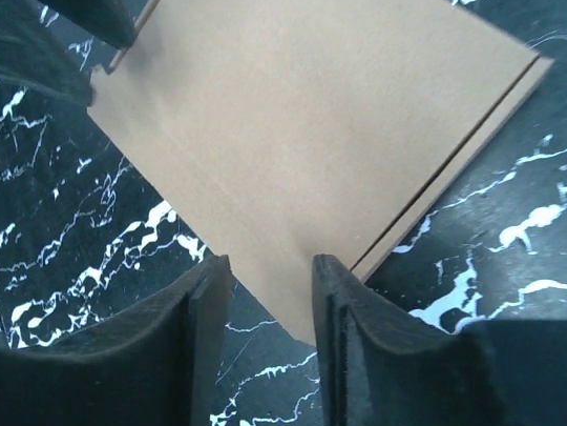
What's the along-axis gap between the gripper tips and the slim brown paper box at (300, 102)? [mm] Roughly is fine. Say it as you would aloud.
Eighty-nine millimetres
Looking at the image, is the slim brown paper box at (300, 102) situated on the gripper's left or right?
Right
